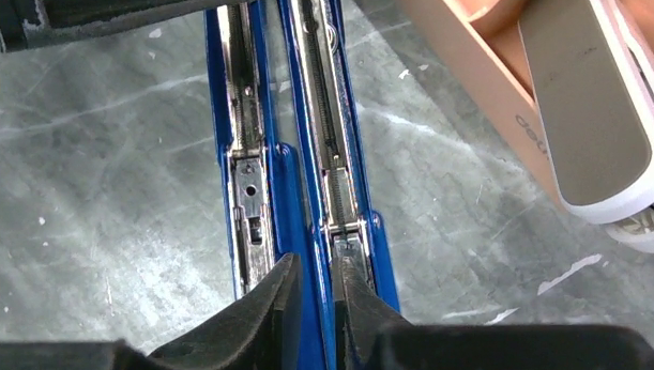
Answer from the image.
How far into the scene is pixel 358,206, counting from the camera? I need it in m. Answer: 0.179
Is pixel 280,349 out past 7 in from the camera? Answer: No
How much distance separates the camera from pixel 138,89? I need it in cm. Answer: 21.8
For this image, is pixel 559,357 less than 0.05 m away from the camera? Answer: Yes
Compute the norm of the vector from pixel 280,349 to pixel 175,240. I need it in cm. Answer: 12.6
